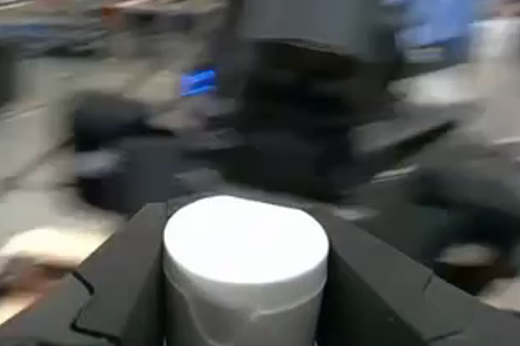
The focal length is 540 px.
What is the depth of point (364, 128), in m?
0.214
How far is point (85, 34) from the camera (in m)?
5.124
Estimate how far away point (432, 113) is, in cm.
116.4
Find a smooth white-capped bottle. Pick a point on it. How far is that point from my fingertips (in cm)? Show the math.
Where the fingertips would meet: at (235, 229), depth ≈ 11.0 cm
Smooth white-capped bottle: at (243, 288), depth ≈ 7.7 cm
Forward = object depth − fingertip depth = 7.7 − 11.0 = -3.3 cm
Right of the fingertips ≈ -0.2 cm
Down from the fingertips ≈ 0.3 cm
Total distance = √(forward² + right² + down²) = √((-3.3)² + (-0.2)² + 0.3²) = 3.3 cm
